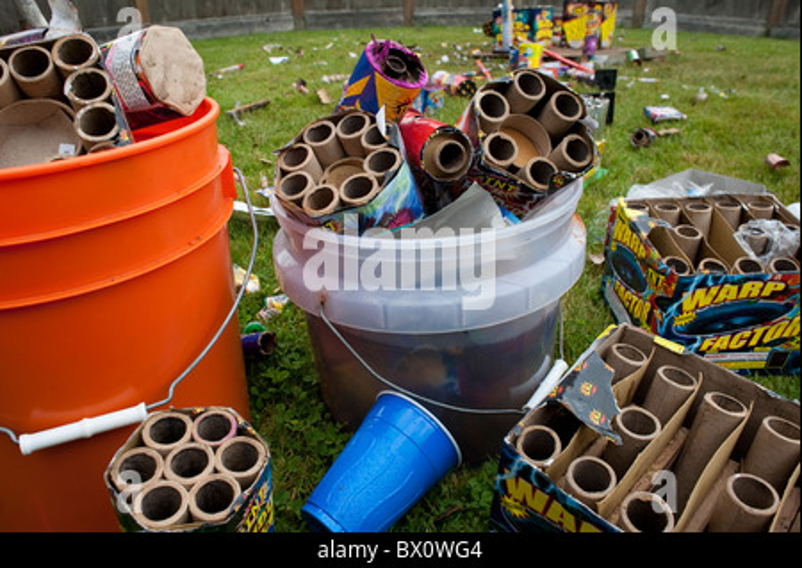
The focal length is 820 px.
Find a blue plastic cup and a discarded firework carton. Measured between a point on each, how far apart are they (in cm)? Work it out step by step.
Blue plastic cup: pixel (382, 469), depth ~ 61.9 cm
Discarded firework carton: pixel (710, 276), depth ~ 77.1 cm
Difference across the image ~ 33.7 cm
Depth difference = 77.1 - 61.9 = 15.2 cm
Straight-line distance = sqrt(difference across the image**2 + depth difference**2) = sqrt(33.7**2 + 15.2**2) = 37.0 cm
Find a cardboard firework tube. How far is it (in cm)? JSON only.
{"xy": [706, 438], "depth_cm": 58.7}
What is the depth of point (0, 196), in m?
0.49
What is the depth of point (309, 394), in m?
0.79
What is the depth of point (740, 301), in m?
0.79
